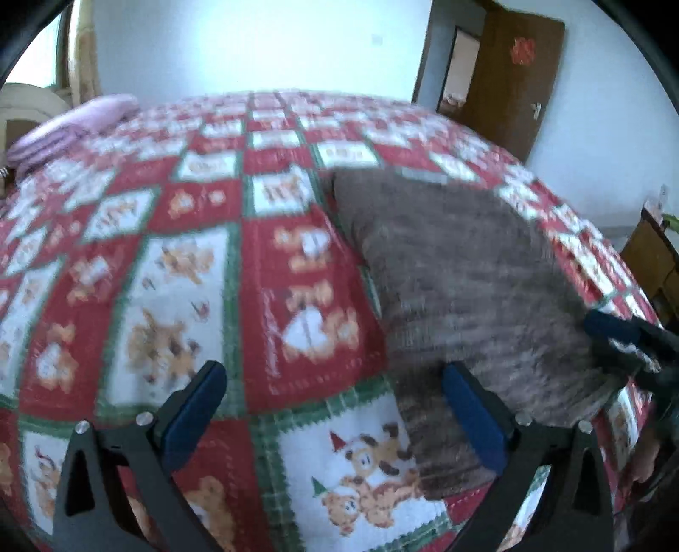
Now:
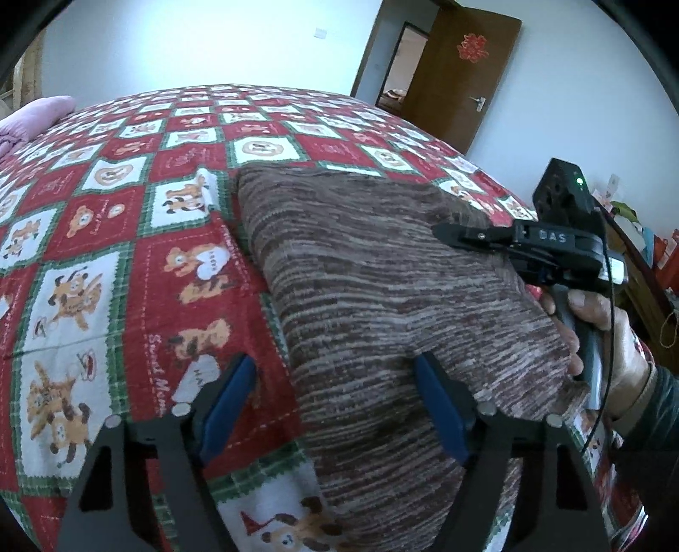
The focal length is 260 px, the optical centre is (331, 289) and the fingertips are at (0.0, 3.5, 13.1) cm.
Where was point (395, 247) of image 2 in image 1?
[462, 237]
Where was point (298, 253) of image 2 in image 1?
[389, 237]
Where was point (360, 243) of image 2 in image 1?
[435, 232]
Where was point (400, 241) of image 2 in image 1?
[466, 233]
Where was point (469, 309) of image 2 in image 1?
[520, 290]
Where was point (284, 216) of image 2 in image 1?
[376, 209]
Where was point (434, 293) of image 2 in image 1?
[493, 273]
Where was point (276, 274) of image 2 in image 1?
[372, 252]
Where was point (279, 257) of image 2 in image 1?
[375, 239]
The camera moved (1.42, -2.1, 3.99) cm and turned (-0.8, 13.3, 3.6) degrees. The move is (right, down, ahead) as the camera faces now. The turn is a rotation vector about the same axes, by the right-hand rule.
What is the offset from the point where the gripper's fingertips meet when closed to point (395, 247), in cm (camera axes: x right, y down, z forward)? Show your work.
In image 1: (462, 237)
Lens distortion: too large to triangulate
Depth by eye ≈ 15.9 cm
Right of the camera = (x - centre x) * depth / focal length = (395 - 331) * 15.9 / 260 = 3.9 cm
Down from the camera = (y - centre y) * depth / focal length = (247 - 289) * 15.9 / 260 = -2.6 cm
From the fingertips = (right, down, depth) - fingertips = (3.9, -2.6, 15.9) - (0.0, 3.5, 13.1) = (3.9, -6.1, 2.8) cm
If I closed now, would that point be between the fingertips? no
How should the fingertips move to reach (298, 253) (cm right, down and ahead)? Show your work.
In image 1: (389, 237)
Lens distortion: too large to triangulate
Depth by eye ≈ 12.7 cm
Right of the camera = (x - centre x) * depth / focal length = (298 - 331) * 12.7 / 260 = -1.6 cm
Down from the camera = (y - centre y) * depth / focal length = (253 - 289) * 12.7 / 260 = -1.8 cm
From the fingertips = (right, down, depth) - fingertips = (-1.6, -1.8, 12.7) - (0.0, 3.5, 13.1) = (-1.6, -5.3, -0.4) cm
If I closed now, would that point be between the fingertips? no
